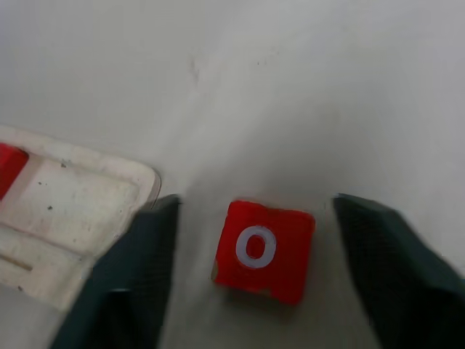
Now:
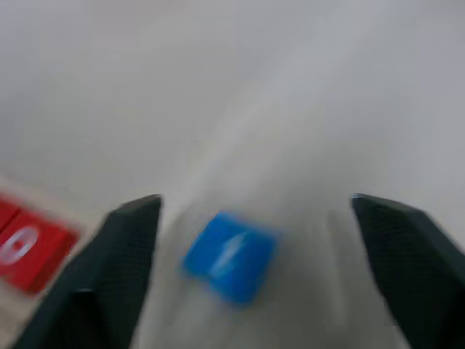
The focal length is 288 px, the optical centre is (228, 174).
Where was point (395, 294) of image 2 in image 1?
on the gripper
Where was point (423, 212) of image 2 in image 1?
on the gripper
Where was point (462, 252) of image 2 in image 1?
on the gripper
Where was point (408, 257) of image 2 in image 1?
on the gripper
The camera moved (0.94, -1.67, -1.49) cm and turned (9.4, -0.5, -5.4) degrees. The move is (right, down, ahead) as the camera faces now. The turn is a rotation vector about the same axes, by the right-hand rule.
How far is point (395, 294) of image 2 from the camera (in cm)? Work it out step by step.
Same point in image 1: it moves with the camera, so can't triangulate
Estimated depth: about 7.5 cm
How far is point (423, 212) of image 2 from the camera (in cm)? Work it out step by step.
Same point in image 1: it moves with the camera, so can't triangulate
Estimated depth: about 7.4 cm
